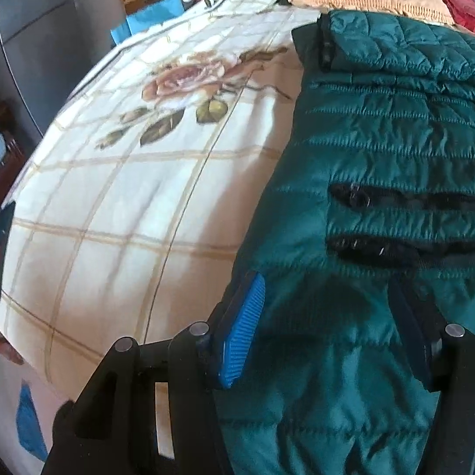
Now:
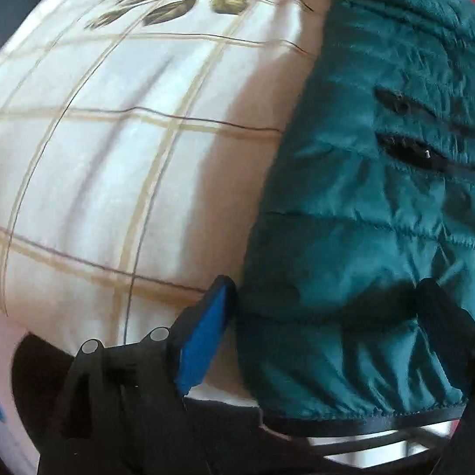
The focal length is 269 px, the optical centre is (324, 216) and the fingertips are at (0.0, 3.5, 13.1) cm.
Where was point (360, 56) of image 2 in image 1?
[318, 150]
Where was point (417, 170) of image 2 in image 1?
[373, 271]
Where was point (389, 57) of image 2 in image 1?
[352, 140]
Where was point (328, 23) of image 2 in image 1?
[295, 115]
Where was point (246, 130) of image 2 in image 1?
[217, 249]
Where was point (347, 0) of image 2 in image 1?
[314, 81]
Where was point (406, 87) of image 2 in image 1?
[370, 172]
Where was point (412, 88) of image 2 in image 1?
[377, 170]
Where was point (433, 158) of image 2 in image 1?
[394, 253]
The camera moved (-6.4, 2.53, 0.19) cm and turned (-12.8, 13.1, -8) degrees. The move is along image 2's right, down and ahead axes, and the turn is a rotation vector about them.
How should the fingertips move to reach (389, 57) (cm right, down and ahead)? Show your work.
In image 1: (352, 140)
Lens distortion: too large to triangulate
Depth by eye ≈ 18.4 cm
Right of the camera ≈ 5.2 cm
Down from the camera ≈ -12.7 cm
Offset = (right, down, depth) - fingertips = (5.2, -12.7, 18.4) - (0.0, 3.5, 13.1) = (5.2, -16.2, 5.3) cm
If I closed now, would that point be between the fingertips? no
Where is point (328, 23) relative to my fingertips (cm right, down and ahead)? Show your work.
In image 1: (295, 115)
Lens distortion: large, but it mostly cancels out here
With the camera's turn undone = (295, 115) rotated by (12.8, -13.1, 8) degrees = (244, 23)
Parallax in x = 244 - 328 = -84 px
Pixels from centre = 244 - 324 = -80 px
Depth = (focal length × move right - pixels from centre × move ahead) / parallax = (269 × (-6.4) - (-80) × 0.19) / (-84) = (-1721.6 - (-15.2)) / (-84) = -1706.4 / (-84) = 20.3 cm
Right of the camera ≈ 0.4 cm
Down from the camera ≈ -17.9 cm
Offset = (right, down, depth) - fingertips = (0.4, -17.9, 20.3) - (0.0, 3.5, 13.1) = (0.4, -21.4, 7.2) cm
If I closed now, would that point be between the fingertips? no
